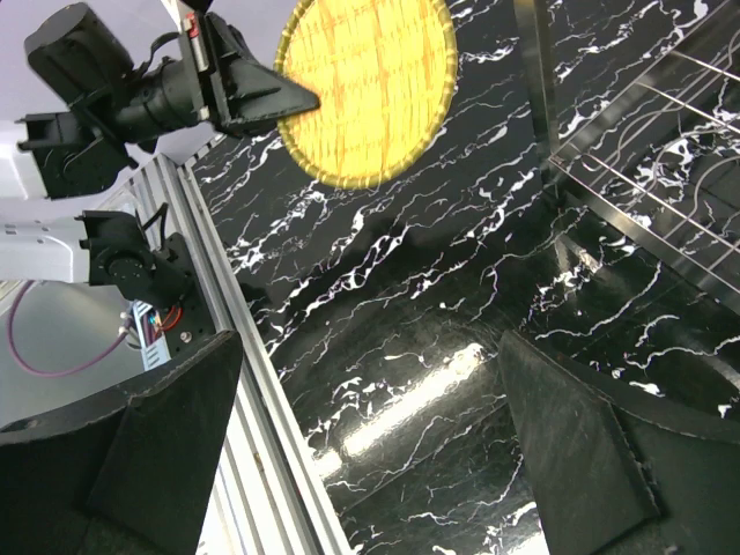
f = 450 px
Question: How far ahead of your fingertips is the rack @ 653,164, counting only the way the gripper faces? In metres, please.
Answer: The rack @ 653,164 is 0.276 m ahead.

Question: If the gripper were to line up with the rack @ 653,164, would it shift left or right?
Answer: Right, judging by the image.

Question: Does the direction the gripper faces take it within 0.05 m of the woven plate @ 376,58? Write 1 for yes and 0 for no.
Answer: 1

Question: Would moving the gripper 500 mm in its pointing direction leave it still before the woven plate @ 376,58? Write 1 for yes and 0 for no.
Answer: 0

